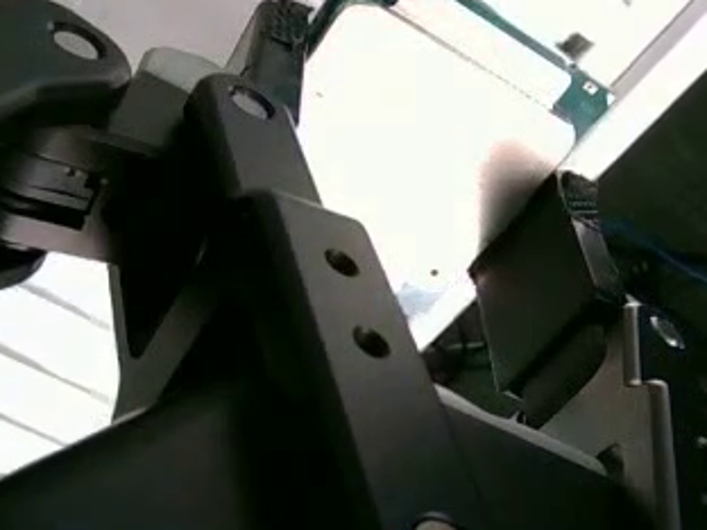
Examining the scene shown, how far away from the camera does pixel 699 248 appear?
4.323 ft

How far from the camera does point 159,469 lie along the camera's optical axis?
0.235ft

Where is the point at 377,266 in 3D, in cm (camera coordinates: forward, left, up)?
(9.6, -0.3, 0.0)

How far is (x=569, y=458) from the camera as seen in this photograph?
100mm

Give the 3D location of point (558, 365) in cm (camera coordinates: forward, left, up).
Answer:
(14.2, -3.2, -1.6)

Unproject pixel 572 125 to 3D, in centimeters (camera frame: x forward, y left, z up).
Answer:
(16.1, -3.8, 2.4)

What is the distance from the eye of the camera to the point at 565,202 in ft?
0.515

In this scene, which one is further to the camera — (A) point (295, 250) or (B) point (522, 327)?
(B) point (522, 327)

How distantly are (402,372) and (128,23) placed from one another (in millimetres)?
239

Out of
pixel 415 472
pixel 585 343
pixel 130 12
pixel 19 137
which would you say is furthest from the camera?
pixel 130 12

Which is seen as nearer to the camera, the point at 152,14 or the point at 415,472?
the point at 415,472

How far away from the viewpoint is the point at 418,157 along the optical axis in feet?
0.514

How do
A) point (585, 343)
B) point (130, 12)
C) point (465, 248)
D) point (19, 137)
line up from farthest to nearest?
point (130, 12), point (465, 248), point (585, 343), point (19, 137)

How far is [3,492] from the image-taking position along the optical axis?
6.4 centimetres

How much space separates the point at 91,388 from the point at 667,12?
0.283 metres

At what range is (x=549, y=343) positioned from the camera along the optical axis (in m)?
0.144

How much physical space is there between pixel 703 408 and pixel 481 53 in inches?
2.75

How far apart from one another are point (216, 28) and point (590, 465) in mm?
226

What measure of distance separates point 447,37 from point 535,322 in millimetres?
49

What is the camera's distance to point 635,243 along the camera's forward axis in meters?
1.307

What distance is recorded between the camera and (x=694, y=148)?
4.029 feet

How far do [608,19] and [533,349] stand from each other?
18.6 centimetres

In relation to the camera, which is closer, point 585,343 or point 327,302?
point 327,302
